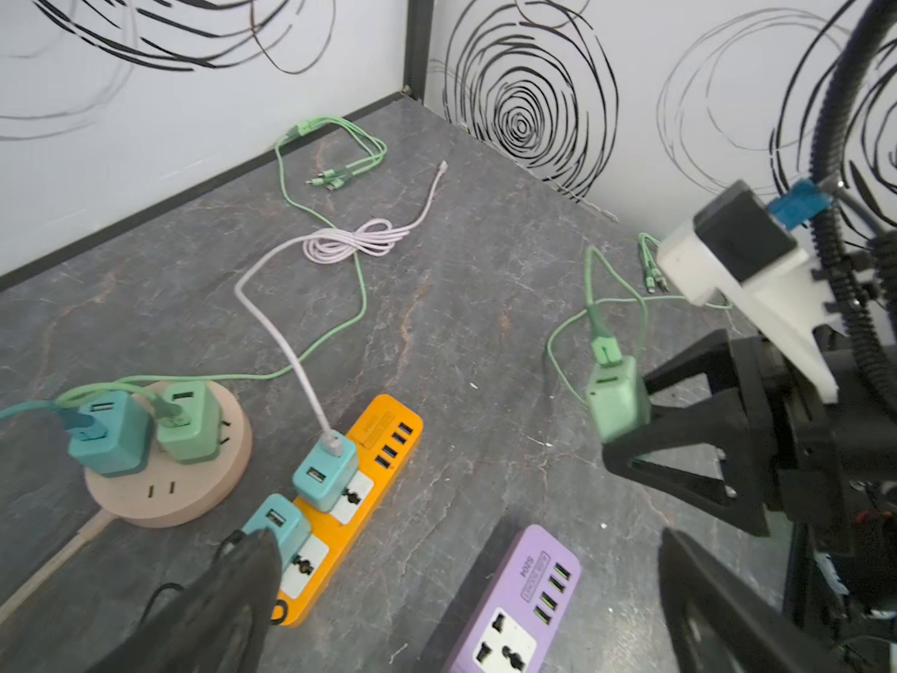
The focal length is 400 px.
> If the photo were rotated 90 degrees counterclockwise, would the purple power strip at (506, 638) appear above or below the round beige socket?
above
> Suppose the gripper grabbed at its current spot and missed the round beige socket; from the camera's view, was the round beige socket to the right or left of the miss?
left
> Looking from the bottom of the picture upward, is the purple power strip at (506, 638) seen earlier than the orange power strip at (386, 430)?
yes
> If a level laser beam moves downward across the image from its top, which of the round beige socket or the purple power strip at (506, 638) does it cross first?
the round beige socket
